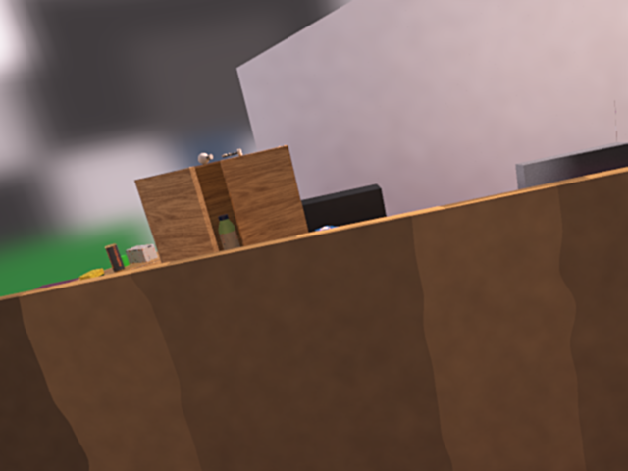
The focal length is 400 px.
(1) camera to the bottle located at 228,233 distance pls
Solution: about 119.6 cm
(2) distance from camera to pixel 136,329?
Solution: about 54.1 cm
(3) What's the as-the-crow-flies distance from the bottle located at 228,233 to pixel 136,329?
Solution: about 66.9 cm
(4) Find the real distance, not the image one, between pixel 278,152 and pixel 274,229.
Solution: about 21.5 cm
